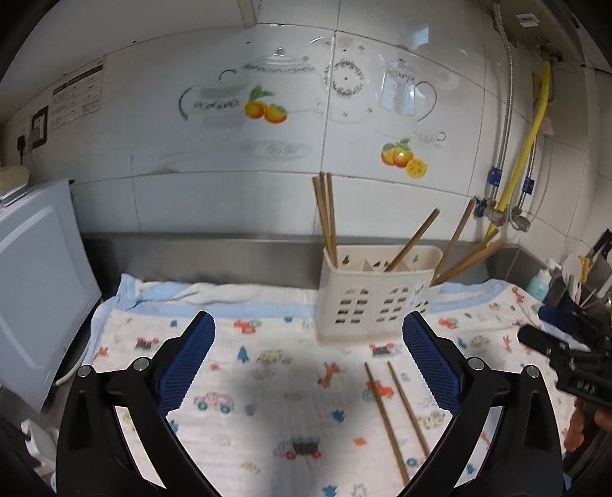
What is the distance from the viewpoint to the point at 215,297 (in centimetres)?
37.8

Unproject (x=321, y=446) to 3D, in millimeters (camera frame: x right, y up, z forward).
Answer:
(15, -228, 197)

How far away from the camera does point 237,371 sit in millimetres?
279

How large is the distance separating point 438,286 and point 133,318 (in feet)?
1.674

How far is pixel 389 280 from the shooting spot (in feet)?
0.928

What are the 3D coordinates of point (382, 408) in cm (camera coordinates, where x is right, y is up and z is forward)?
(9.7, -21.1, 24.4)

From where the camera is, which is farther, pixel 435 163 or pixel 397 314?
pixel 435 163

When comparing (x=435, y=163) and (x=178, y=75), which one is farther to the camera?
(x=435, y=163)

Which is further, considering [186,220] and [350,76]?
[186,220]

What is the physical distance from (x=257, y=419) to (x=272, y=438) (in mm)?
30

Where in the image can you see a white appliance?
(34, 290)

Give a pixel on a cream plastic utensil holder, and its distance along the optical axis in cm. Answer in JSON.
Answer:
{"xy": [372, 294], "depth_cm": 29.3}

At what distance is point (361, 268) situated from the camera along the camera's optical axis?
0.344 meters

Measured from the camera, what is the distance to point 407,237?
450 millimetres

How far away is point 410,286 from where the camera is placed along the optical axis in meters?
0.297

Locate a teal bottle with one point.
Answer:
(541, 280)

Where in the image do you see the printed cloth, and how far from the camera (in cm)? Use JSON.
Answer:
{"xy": [267, 382], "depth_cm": 27.2}

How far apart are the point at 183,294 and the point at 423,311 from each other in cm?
41.4

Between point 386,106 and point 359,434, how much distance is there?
47.4 centimetres

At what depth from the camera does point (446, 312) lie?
42.0 centimetres

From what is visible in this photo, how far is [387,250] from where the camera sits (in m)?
0.340
